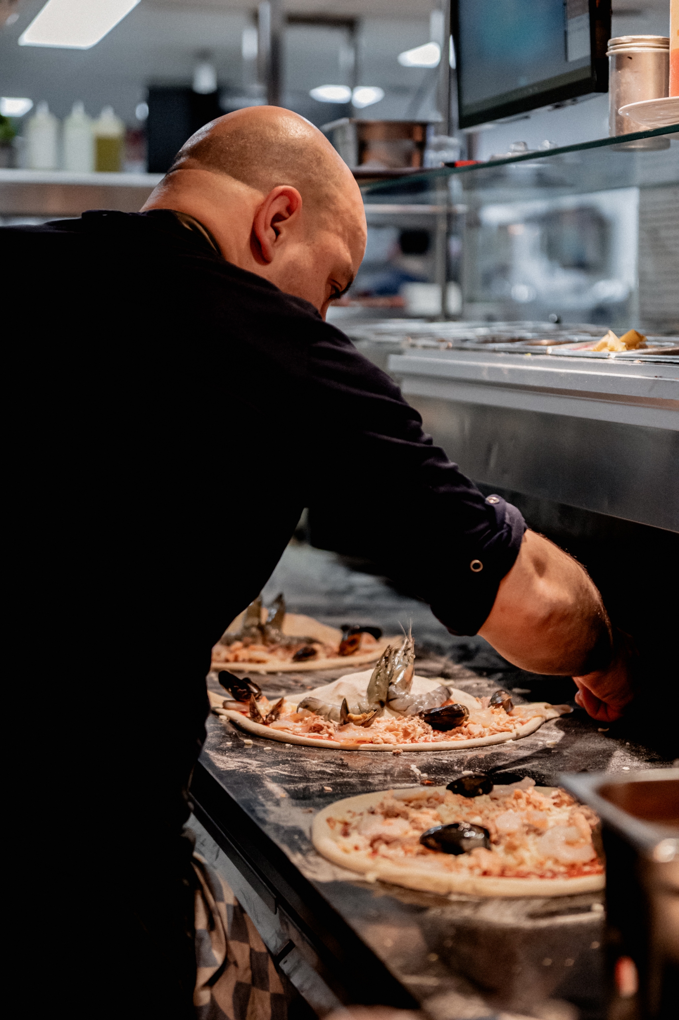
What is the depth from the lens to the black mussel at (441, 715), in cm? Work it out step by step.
Edges: (424, 720), (469, 711)
Physical size across the view ≈ 6.8 cm
Size in pixels = √((469 - 424)² + (720 - 711)²) = 46 px
Focal length ≈ 1030 px
Distance from the camera = focal length · physical size / size in pixels = 1030 · 6.8 / 46 = 152.3 cm
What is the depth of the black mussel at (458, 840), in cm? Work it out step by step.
Edges: (421, 844), (488, 831)
Physical size across the view ≈ 7.5 cm
Size in pixels = √((488 - 421)² + (844 - 831)²) = 68 px
Distance from the camera = focal length · physical size / size in pixels = 1030 · 7.5 / 68 = 113.6 cm
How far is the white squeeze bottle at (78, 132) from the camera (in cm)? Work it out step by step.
Edges: (78, 101), (78, 171)
Physical size across the view ≈ 27.2 cm
Size in pixels = 171 - 101 = 70 px
Distance from the camera = focal length · physical size / size in pixels = 1030 · 27.2 / 70 = 400.2 cm
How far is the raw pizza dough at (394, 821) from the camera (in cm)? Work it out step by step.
Edges: (311, 838), (599, 838)
Physical size across the view ≈ 29.4 cm
Size in pixels = 599 - 311 = 288 px
Distance from the camera = focal length · physical size / size in pixels = 1030 · 29.4 / 288 = 105.1 cm
